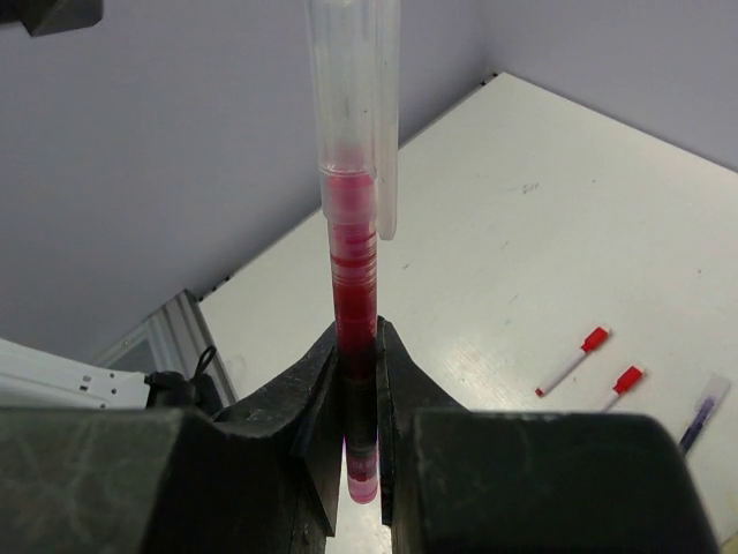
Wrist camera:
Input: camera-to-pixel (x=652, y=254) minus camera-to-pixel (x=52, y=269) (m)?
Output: Roughly -0.12 m.
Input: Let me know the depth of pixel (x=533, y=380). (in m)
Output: Roughly 0.52 m.
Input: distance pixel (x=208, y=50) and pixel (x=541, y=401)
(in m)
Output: Roughly 0.62 m.
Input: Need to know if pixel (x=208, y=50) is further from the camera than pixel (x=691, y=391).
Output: Yes.
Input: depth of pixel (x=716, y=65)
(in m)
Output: Roughly 0.51 m.
